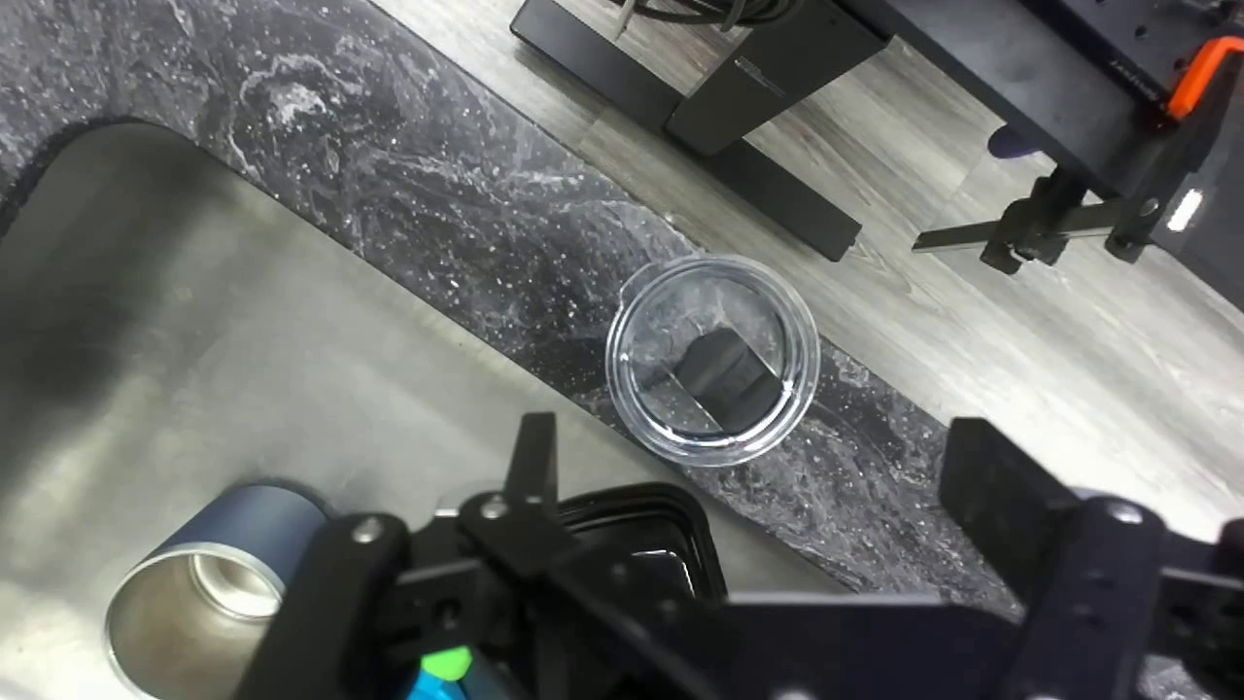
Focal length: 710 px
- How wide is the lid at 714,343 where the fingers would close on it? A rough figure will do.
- ~9 cm.
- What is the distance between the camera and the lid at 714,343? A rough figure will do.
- ~29 cm.
